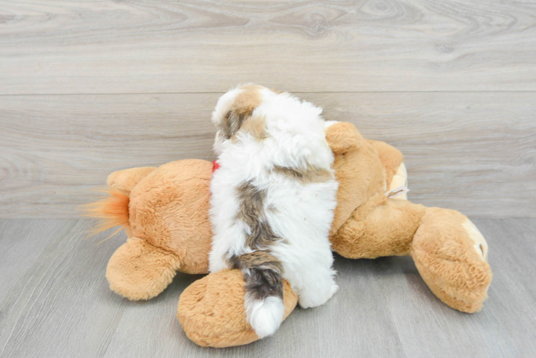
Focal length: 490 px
From the image, the width of the white and brown puppy seen at (273,200) is estimated at 0.13 metres.
If the white and brown puppy seen at (273,200) and the plush toy seen at (354,234) were placed side by side, the bigger would be the plush toy.
The image puts the plush toy seen at (354,234) at a depth of 0.60 metres.
The width across the plush toy seen at (354,234) works out to 0.23 metres.
The distance from the white and brown puppy seen at (273,200) to the plush toy seen at (354,234) is 0.13 metres.
